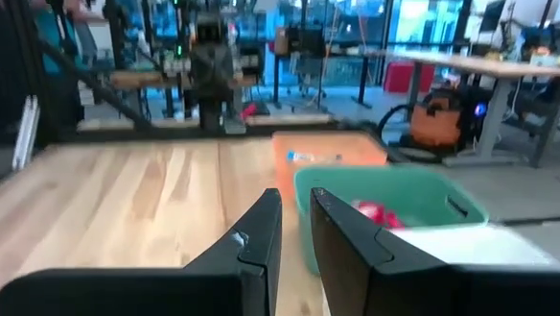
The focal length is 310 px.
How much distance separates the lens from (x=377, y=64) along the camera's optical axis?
15.543ft

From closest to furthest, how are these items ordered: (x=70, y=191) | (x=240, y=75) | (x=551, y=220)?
(x=70, y=191) → (x=240, y=75) → (x=551, y=220)

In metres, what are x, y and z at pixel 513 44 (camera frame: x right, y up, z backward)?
(2.204, 1.069, -2.962)

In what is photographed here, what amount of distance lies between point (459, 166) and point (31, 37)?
309.5cm

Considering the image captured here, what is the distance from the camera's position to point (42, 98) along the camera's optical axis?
2.107 feet

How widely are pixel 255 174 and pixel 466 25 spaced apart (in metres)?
4.757

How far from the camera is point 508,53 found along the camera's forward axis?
2.968 m

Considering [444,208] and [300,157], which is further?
[300,157]

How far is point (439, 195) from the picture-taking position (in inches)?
16.60

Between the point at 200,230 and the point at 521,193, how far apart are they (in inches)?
107.89

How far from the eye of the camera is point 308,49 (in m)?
3.816

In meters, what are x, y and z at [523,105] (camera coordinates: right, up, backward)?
(2.317, 0.504, -3.004)

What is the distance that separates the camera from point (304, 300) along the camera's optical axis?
324 mm

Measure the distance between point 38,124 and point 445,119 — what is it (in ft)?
9.786

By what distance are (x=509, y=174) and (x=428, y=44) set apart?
7.973 feet

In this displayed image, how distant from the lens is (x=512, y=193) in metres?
2.373

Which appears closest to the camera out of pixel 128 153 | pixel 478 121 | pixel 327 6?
pixel 128 153

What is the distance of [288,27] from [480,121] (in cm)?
231.9

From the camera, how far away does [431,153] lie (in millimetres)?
2977

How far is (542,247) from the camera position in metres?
1.803

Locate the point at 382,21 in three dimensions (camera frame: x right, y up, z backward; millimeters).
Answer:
(1377, 1842, -4217)

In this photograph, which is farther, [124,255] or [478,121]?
[478,121]

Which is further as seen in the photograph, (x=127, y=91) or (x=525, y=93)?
(x=525, y=93)
